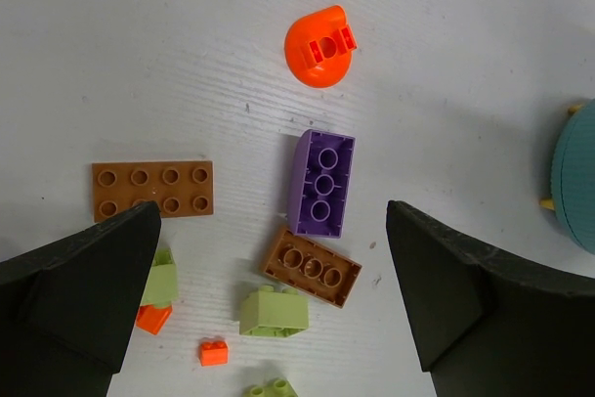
How far off are the gripper fingertips from the purple oblong plastic brick at [322, 159]? Measure in m.
Distance from the fingertips to the purple oblong plastic brick at [322, 159]: 0.098 meters.
